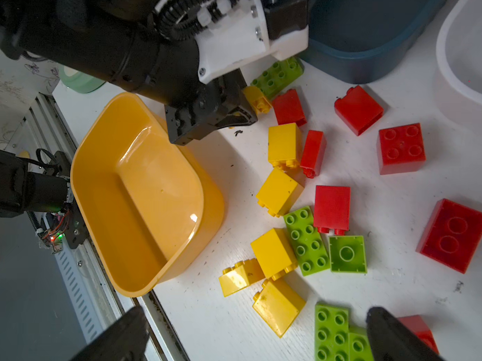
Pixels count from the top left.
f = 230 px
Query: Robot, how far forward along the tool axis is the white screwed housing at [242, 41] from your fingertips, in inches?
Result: 5.3
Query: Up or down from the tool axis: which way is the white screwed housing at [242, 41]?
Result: up
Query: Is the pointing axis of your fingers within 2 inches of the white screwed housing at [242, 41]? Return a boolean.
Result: false
